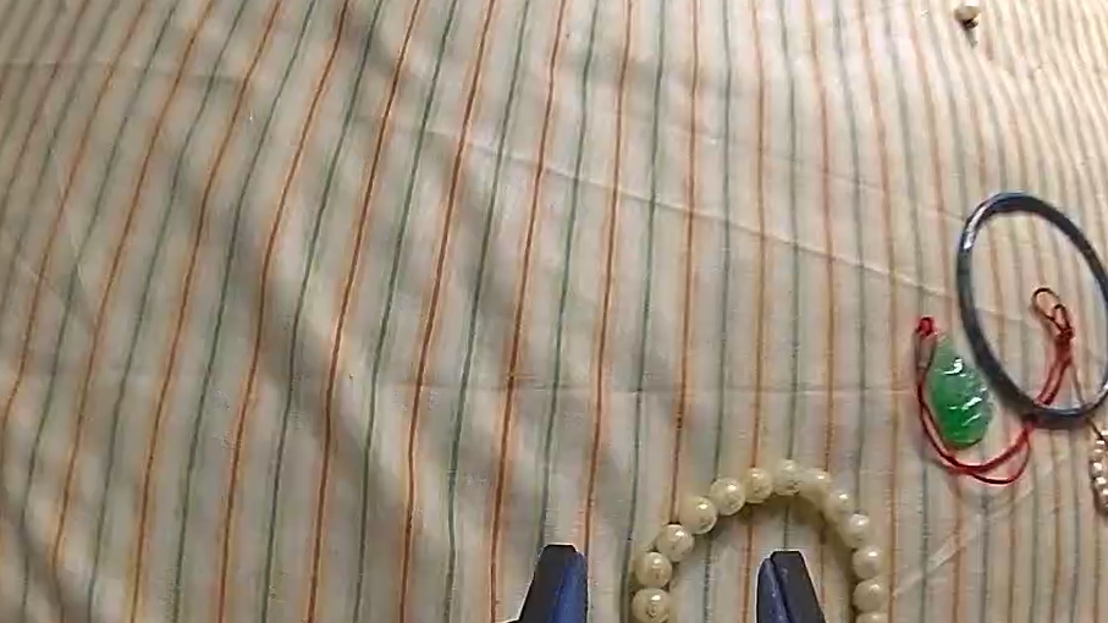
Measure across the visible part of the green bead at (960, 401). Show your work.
Real span ≈ 2.9 cm
Endpoints: (939, 338), (974, 444)
Apparent span = √((974 - 939)² + (444 - 338)²) = 112 px
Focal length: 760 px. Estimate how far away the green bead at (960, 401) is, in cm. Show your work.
Depth = focal length × real span / apparent span = 760 × 2.9 / 112 = 19.7 cm
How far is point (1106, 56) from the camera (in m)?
0.262
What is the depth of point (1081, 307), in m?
0.214
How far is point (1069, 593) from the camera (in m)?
0.187
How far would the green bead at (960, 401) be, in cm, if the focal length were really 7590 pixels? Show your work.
Depth = focal length × real span / apparent span = 7590 × 2.9 / 112 = 196.5 cm
